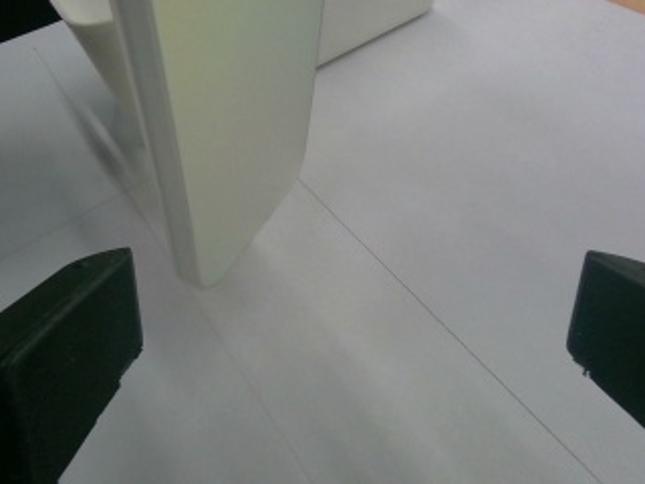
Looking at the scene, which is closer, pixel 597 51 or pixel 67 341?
pixel 67 341

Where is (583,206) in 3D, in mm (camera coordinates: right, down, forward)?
(146, -20, 248)

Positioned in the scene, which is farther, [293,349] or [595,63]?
[595,63]

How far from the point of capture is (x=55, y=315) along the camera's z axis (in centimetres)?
6.4

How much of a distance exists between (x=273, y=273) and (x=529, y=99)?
0.691 feet

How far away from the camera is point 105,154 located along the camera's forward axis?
0.303 metres

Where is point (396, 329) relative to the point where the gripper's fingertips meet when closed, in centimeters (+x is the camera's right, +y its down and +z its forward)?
(3.0, 3.7, 10.4)

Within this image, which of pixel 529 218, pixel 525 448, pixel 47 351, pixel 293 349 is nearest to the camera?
pixel 47 351

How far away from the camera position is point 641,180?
0.255 meters

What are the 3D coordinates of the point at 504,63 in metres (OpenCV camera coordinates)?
(0.133, -0.131, 0.322)

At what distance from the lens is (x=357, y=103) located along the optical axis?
1.017ft

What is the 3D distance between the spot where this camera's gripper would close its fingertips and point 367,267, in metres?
0.126

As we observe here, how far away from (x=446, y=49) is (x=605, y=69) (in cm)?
11.0

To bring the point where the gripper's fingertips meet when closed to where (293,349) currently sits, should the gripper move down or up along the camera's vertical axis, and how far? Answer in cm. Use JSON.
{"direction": "down", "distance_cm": 4.7}

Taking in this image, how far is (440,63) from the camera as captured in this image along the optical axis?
32.8cm

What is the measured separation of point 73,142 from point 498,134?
0.296 m

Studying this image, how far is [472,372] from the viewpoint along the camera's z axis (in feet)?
0.663

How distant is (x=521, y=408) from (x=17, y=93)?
1.369 feet

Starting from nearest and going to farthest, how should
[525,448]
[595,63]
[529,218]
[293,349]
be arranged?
[525,448] < [293,349] < [529,218] < [595,63]

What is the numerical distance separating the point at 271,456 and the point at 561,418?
0.126m

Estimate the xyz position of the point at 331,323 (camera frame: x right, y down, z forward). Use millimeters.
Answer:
(4, 41, 221)

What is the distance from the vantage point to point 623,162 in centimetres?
26.3

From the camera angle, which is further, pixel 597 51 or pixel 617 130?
pixel 597 51

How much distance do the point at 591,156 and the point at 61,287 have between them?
0.290 metres

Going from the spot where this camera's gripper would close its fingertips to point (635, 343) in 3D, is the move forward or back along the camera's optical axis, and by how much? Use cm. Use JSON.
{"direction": "back", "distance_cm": 3.5}

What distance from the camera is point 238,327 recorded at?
22.3 cm

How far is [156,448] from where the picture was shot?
7.66 inches
